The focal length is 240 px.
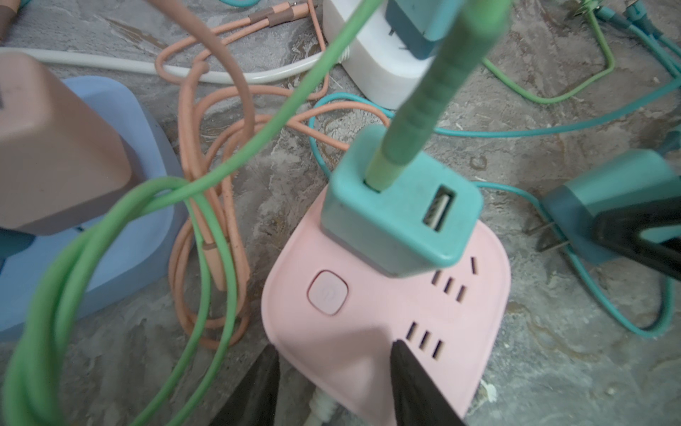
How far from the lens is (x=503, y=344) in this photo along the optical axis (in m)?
0.135

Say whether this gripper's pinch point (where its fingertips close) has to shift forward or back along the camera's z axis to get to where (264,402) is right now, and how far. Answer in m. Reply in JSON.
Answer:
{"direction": "back", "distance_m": 0.020}

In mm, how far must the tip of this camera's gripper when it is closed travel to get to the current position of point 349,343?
8

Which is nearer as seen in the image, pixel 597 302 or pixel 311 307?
pixel 311 307

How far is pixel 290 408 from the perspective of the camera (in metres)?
0.113

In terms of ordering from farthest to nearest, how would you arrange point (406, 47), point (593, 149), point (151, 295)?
point (593, 149)
point (406, 47)
point (151, 295)

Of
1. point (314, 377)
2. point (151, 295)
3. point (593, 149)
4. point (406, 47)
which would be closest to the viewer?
point (314, 377)

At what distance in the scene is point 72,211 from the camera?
0.281 ft

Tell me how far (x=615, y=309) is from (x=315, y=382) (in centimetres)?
18.8

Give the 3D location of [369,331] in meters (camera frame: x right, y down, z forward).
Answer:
(0.014, 0.042, 0.096)

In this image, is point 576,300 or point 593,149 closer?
point 576,300

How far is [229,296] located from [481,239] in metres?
0.116

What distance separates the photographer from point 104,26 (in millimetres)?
159

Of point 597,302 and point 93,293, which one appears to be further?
point 597,302

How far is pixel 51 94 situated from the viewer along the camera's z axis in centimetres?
6.5

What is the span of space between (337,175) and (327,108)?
9.5 cm

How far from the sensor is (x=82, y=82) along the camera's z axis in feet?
0.374

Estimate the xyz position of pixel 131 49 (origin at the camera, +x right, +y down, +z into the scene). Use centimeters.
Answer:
(-13.4, -10.4, 15.7)

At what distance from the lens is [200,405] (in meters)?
0.110

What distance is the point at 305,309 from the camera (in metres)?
0.095

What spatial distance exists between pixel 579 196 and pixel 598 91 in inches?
5.93

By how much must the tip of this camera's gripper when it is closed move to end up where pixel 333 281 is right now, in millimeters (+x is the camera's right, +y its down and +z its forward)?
(0, -27, 4)

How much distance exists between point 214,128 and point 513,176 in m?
0.203

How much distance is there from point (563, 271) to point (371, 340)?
0.144m

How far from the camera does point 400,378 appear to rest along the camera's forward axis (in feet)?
0.260

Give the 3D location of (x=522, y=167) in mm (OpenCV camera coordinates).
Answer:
(135, -34, 171)

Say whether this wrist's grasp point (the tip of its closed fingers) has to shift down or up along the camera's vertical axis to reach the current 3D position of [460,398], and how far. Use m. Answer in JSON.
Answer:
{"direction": "down", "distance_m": 0.017}
